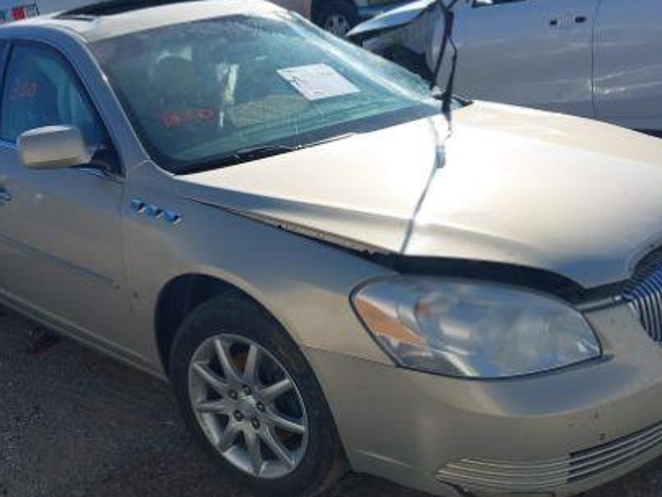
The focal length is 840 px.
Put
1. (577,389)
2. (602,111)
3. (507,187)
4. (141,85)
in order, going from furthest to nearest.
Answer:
(602,111) > (141,85) > (507,187) > (577,389)

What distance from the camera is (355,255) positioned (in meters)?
2.45

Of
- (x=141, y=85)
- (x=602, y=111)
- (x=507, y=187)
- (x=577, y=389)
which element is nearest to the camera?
(x=577, y=389)

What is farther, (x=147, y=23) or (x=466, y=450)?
(x=147, y=23)

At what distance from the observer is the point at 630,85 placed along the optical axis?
5767 mm

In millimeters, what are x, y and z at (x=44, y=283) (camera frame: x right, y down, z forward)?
(-1244, 152, 3605)

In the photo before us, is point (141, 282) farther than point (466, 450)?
Yes

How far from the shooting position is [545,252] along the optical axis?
234 cm

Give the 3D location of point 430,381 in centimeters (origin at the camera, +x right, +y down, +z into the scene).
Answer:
(27, 36, 228)

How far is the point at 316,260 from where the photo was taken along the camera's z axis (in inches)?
97.9

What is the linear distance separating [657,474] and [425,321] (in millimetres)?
1135

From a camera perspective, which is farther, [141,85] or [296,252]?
[141,85]

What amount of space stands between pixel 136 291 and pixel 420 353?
1247 millimetres

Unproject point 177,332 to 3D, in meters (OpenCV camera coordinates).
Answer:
(-0.54, 0.30, 2.95)

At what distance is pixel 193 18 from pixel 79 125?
0.76 m

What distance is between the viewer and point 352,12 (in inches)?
463

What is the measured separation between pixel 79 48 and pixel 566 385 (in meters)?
2.32

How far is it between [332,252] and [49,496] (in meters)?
1.49

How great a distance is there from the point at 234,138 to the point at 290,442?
3.79 ft

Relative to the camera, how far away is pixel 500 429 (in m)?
2.23

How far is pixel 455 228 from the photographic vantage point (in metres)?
2.46

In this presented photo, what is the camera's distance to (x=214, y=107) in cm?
332

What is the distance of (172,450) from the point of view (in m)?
3.23
